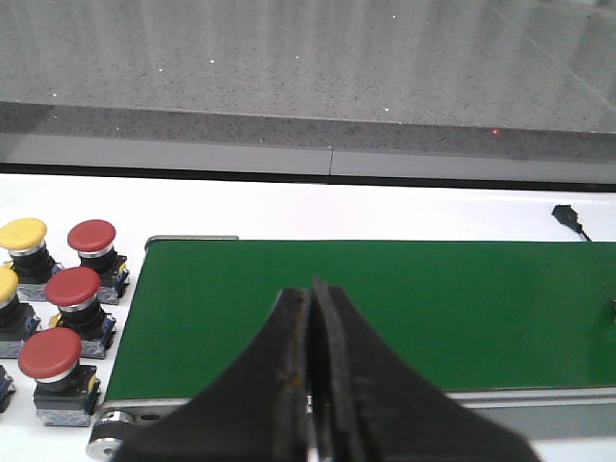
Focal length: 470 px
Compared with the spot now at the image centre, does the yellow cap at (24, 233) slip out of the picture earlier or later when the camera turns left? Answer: later
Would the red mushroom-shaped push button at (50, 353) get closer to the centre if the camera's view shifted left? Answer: yes
